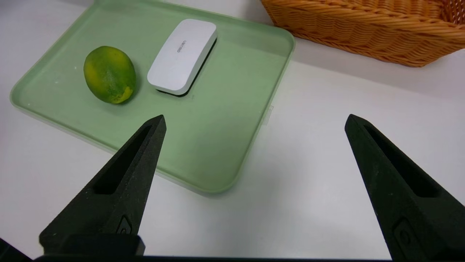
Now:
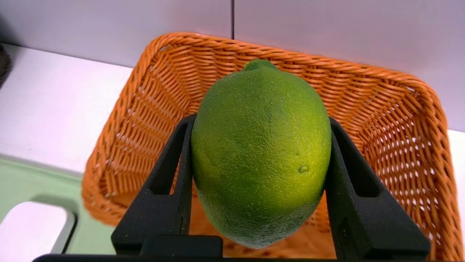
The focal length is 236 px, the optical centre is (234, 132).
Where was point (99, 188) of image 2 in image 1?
out of view
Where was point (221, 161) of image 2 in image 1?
moved
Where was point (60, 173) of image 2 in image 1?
[202, 17]
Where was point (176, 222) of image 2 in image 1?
on the gripper
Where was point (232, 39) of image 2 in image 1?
out of view
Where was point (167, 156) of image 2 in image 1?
on the gripper
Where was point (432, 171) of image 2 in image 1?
out of view
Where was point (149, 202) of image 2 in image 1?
on the gripper
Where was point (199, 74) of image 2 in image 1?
out of view
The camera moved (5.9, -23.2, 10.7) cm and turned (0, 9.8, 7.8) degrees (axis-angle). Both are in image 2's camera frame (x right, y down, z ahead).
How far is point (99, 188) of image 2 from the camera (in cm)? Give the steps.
Match in image 1: out of view, so can't triangulate
Estimated depth: about 18.9 cm
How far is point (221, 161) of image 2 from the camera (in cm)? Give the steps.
Match in image 1: it moved, so can't triangulate
Estimated depth: about 8.8 cm
